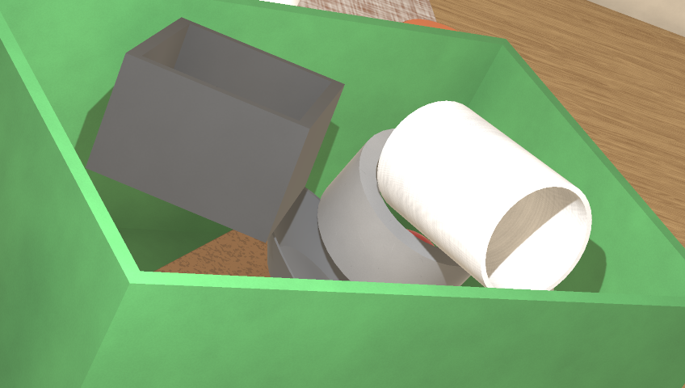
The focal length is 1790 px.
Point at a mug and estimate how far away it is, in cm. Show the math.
Location: (473, 191)
Edge pixels: (391, 134), (573, 268)
Apparent span = √((573 - 391)² + (268 - 134)²) = 226 px
Actual span ≈ 12.5 cm
Depth = focal length · actual span / apparent span = 1790 · 12.5 / 226 = 99.0 cm
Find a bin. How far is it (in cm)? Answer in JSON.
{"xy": [214, 127], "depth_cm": 88.9}
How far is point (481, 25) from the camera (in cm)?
357.5
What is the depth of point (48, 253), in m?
0.817
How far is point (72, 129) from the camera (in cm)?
102.7
